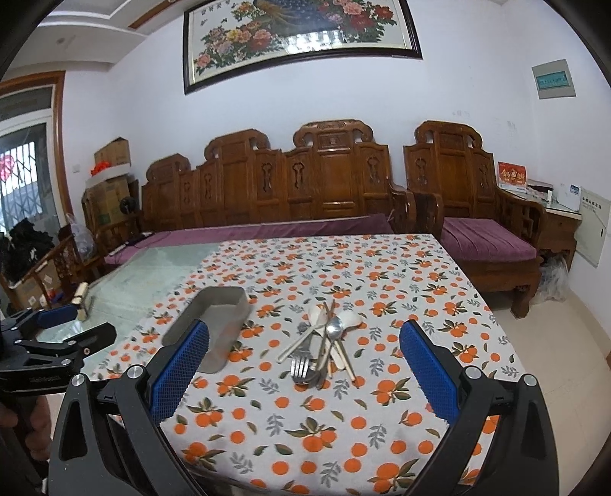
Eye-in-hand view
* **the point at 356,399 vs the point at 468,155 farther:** the point at 468,155
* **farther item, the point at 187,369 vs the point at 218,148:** the point at 218,148
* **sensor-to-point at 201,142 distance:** 1.6 meters
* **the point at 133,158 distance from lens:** 1.7 meters
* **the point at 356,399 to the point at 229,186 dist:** 1.6 meters
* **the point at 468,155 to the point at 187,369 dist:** 1.8 meters
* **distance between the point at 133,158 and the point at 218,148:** 1.1 meters
